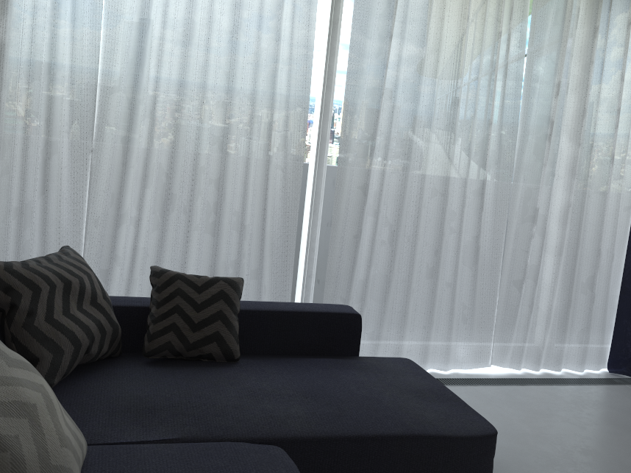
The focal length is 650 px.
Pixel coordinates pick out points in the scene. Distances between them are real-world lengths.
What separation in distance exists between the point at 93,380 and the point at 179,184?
1.30 m

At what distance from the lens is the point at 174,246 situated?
3468 millimetres

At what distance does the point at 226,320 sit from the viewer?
2.76 meters

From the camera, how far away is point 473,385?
3.78 meters

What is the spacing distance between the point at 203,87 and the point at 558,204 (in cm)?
228

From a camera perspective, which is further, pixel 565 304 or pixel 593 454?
pixel 565 304

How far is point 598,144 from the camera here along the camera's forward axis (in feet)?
13.4

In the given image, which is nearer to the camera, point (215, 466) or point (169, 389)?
point (215, 466)

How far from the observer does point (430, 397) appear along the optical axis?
267cm

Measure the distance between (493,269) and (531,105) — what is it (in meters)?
1.01

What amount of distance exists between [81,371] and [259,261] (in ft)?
4.16

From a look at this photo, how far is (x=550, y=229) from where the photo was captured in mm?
4071

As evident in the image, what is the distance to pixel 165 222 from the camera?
3382mm

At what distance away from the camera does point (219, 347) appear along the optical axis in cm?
270

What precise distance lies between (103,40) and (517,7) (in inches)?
92.6

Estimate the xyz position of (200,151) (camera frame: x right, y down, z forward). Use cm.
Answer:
(-61, -45, 340)

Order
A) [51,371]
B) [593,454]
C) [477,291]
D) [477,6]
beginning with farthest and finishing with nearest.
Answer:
[477,291] > [477,6] > [593,454] > [51,371]

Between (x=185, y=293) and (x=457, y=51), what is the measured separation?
6.79 feet

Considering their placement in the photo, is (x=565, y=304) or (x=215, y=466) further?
(x=565, y=304)

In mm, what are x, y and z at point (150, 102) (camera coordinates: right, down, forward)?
(-851, -689, 3302)

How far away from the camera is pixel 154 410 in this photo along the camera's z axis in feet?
7.25

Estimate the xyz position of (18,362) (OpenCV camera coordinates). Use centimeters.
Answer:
(-73, 31, 162)

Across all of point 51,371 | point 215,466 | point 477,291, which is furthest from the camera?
point 477,291
